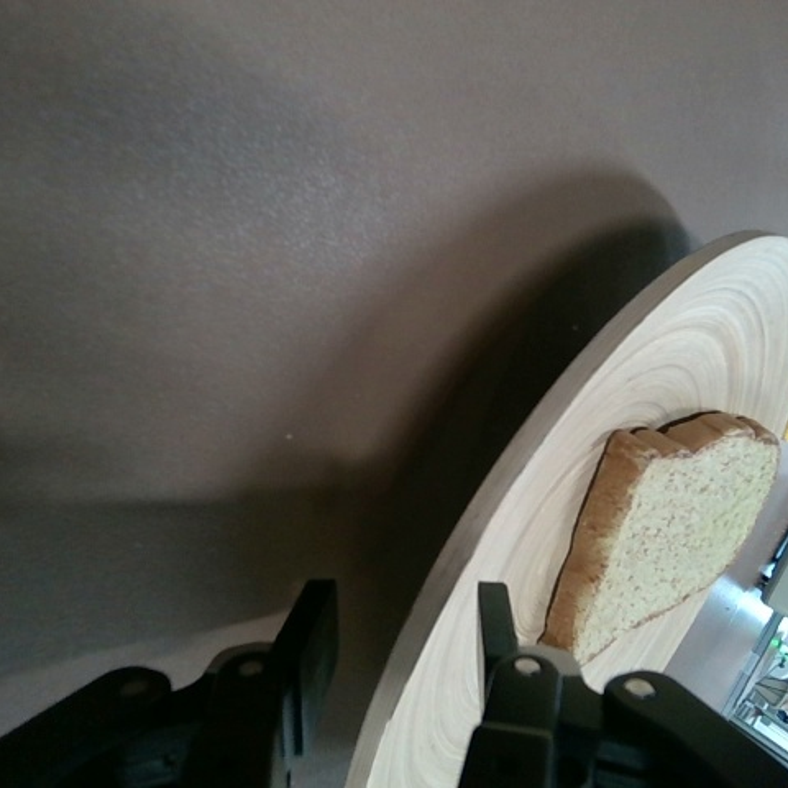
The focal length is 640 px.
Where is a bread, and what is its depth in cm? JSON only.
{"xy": [675, 499], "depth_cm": 28.6}
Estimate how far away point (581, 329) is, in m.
0.240
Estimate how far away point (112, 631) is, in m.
0.137
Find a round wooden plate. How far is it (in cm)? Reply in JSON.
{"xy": [714, 335], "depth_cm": 26.1}
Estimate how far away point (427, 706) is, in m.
0.207
